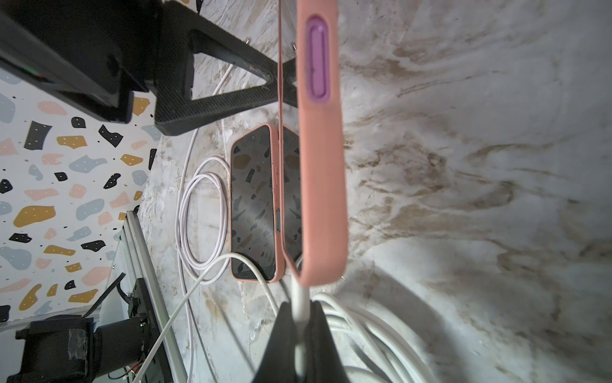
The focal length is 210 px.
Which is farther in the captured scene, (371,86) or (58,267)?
(58,267)

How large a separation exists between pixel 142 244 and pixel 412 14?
1.911 feet

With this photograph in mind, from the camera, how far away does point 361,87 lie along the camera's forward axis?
172 mm

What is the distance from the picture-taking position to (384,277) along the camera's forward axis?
143mm

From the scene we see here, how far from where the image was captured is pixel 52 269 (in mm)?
500

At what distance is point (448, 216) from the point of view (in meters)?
0.126

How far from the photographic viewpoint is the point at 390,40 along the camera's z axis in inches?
6.37

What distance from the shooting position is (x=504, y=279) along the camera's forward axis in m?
0.108

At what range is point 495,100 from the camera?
0.392 feet

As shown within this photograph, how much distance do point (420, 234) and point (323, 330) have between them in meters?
0.092

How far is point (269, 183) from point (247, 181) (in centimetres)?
3.4

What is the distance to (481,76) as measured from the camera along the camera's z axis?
12.4 centimetres

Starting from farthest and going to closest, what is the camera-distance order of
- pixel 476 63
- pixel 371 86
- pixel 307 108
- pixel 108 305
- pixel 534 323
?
pixel 108 305 → pixel 371 86 → pixel 476 63 → pixel 534 323 → pixel 307 108

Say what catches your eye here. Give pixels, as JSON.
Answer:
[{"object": "phone", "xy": [320, 166]}, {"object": "charging cable", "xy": [299, 298]}]

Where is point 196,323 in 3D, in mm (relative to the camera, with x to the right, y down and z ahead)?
(-137, 163, 280)

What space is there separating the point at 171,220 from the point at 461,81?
42.0cm

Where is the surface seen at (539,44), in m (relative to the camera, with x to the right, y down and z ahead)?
(0.124, -0.071, 0.111)

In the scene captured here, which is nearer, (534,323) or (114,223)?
(534,323)
